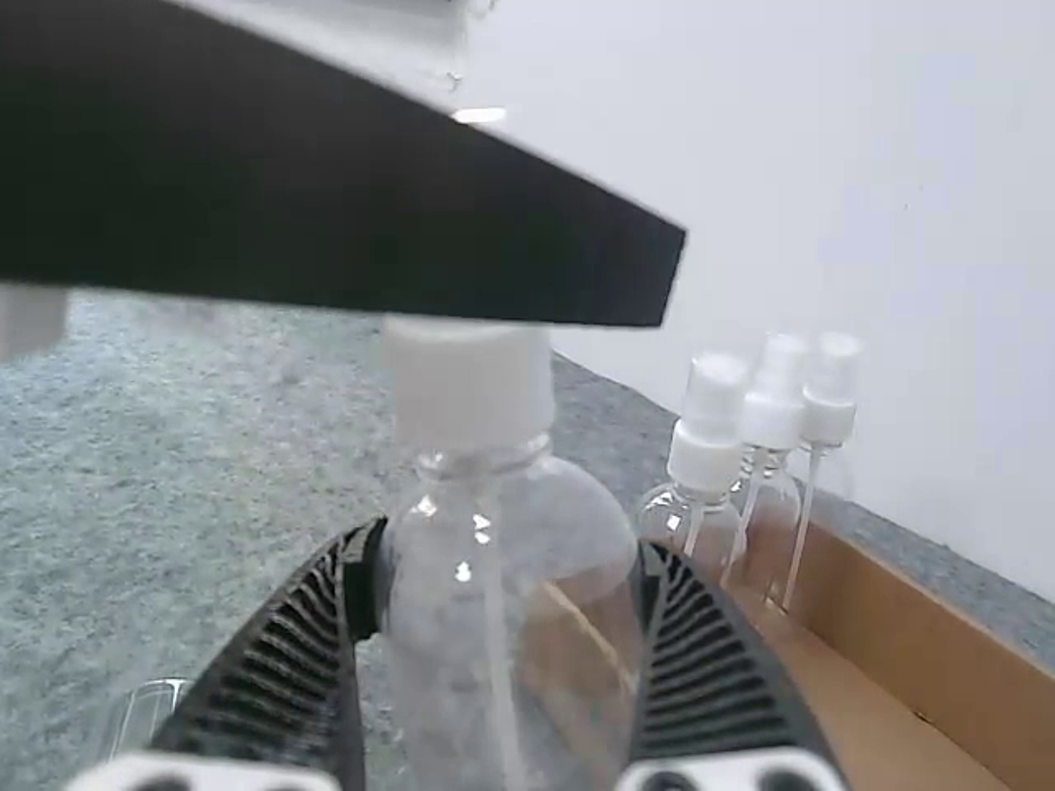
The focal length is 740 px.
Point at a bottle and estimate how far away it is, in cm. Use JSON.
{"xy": [506, 559], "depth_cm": 10.3}
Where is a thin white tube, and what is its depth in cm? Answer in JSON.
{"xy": [815, 449], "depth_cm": 31.6}
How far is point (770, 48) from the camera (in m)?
0.45
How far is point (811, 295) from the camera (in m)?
0.46
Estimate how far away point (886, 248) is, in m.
0.43
